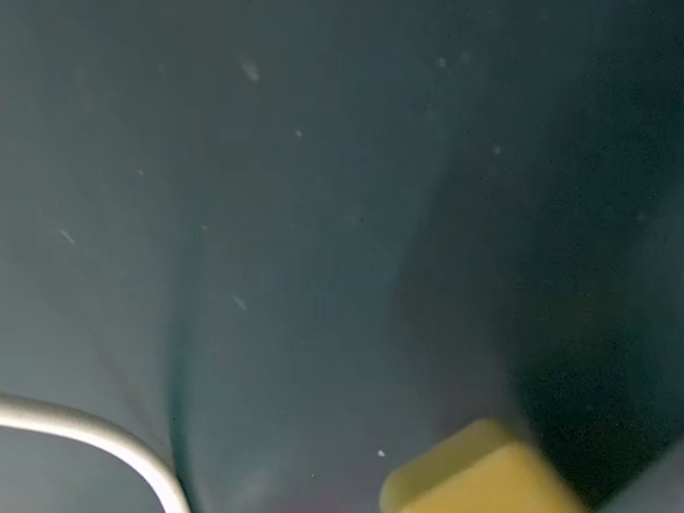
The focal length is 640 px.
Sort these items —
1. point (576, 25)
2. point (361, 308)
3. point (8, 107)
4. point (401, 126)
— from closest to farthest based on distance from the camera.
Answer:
1. point (576, 25)
2. point (401, 126)
3. point (361, 308)
4. point (8, 107)

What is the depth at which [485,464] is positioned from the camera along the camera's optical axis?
88 mm

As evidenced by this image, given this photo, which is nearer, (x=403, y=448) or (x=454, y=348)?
(x=454, y=348)

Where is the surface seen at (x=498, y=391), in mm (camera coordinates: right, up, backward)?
(29, -23, -113)

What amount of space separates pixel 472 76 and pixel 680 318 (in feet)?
0.143

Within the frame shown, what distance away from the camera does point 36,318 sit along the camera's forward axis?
212 millimetres

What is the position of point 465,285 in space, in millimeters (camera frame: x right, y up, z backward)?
(21, -5, -106)

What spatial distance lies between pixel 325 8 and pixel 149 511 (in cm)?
20.7

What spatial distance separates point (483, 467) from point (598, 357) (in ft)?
0.087

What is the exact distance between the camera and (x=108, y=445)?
0.626 ft

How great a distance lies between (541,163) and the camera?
8.9cm

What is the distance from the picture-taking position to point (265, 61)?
0.111 metres

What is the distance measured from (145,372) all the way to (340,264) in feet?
0.302

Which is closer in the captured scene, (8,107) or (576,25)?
(576,25)

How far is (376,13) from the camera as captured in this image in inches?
3.72

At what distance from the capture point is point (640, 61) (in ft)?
0.248

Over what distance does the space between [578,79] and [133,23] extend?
8.0 cm

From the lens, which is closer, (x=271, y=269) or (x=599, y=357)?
(x=599, y=357)

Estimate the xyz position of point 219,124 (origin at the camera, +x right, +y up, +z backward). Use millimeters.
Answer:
(-21, 21, -123)

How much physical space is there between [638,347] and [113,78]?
10.7 centimetres

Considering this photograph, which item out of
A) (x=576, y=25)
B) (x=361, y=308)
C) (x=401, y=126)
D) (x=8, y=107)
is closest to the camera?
(x=576, y=25)

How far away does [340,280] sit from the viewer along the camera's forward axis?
124 mm

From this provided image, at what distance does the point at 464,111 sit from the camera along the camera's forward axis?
0.093 m
